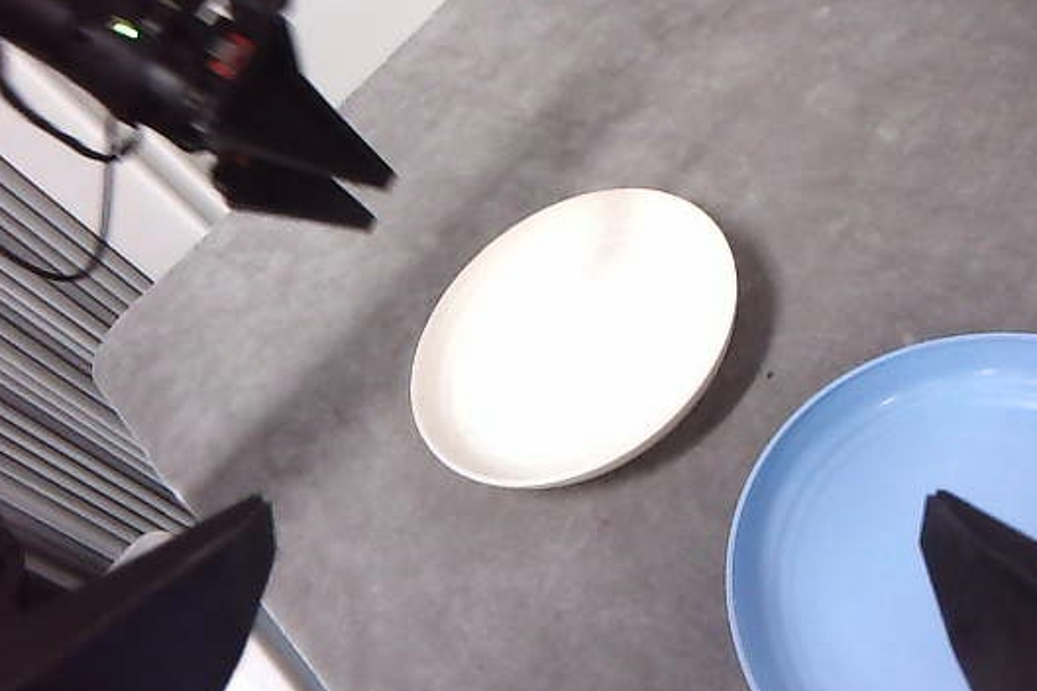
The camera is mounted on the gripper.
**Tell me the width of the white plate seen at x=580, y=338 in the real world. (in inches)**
7.7

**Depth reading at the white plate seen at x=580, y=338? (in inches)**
19.8

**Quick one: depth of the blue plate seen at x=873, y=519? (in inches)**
14.5

